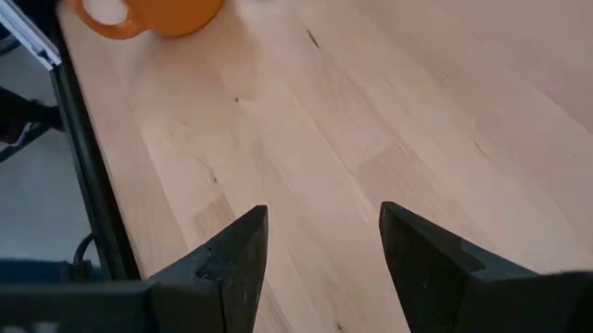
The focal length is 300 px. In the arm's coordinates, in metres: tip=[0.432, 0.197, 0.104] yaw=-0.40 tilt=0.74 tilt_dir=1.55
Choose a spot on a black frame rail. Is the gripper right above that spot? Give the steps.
Black frame rail: at (87, 162)
Going straight down, the gripper lands at: (361, 241)
Error right in the image ≈ -0.255 m
Error up in the image ≈ 0.078 m
Image right, in the arm's axes = (cos(yaw), sin(yaw)) = (cos(-0.40), sin(-0.40)) = (0.921, -0.389)
Image up, in the arm's axes = (-sin(yaw), cos(yaw)) = (0.389, 0.921)
Move = error right × image right + error up × image up = -0.255 × (0.921, -0.389) + 0.078 × (0.389, 0.921) = (-0.205, 0.171) m
Goal = tip + move = (0.432, 0.197) + (-0.205, 0.171) = (0.227, 0.368) m
Distance to move = √((-0.205)² + 0.171²) = 0.267 m
Lined up (within 0.02 m)? 0.267 ≥ 0.02, so no
